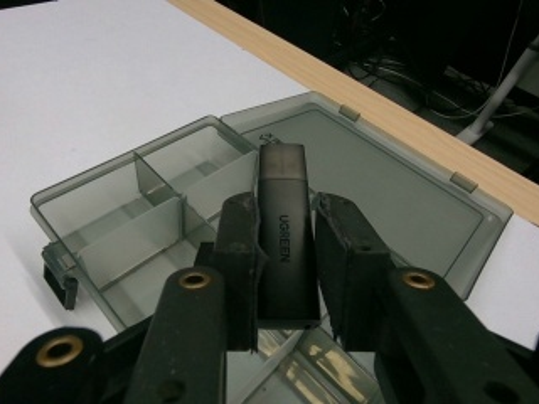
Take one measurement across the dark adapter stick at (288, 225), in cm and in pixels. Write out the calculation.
Real size ≈ 4.9 cm
Opposite edges: (288, 145), (288, 329)
Size in pixels = 329 - 145 = 184 px
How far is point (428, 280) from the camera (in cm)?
6.9
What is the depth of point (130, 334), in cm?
6.9
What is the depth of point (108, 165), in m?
0.218
